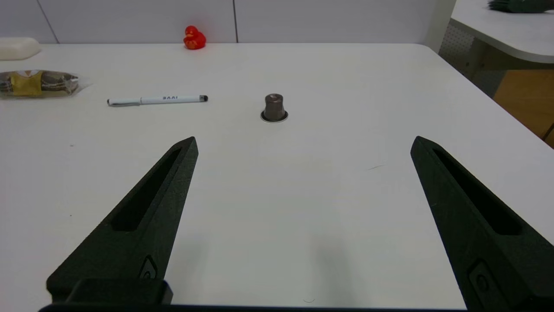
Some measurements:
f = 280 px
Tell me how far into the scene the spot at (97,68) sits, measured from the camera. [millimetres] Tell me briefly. About 501 mm from the camera.
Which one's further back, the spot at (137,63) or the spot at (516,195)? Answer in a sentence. The spot at (137,63) is deeper.
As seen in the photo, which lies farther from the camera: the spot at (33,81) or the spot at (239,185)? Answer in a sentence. The spot at (33,81) sits farther back.
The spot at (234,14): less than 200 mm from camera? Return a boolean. false
